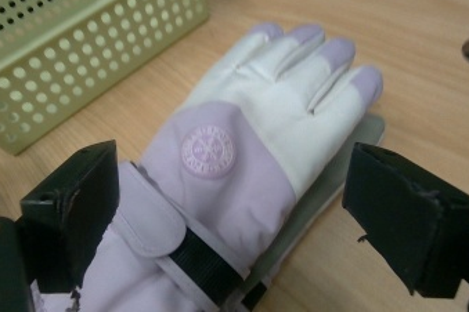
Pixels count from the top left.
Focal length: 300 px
**Along the viewing direction, how far away is the round embossed badge? Answer in a sentence.**
The camera is 6.1 inches from the round embossed badge.

**Width of the round embossed badge please. Answer in a sentence.**
It's about 1.1 inches across.

**Out of the glove seen at column 244, row 147 and the pale green plastic basket, which one is the farther away? Tell me briefly.**
The pale green plastic basket.

